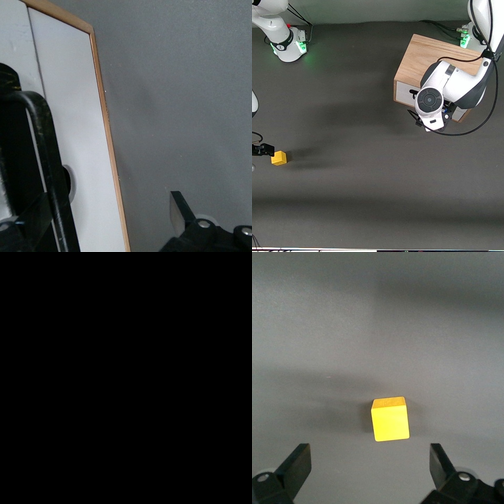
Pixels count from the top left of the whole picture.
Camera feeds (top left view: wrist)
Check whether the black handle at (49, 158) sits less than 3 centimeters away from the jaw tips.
no
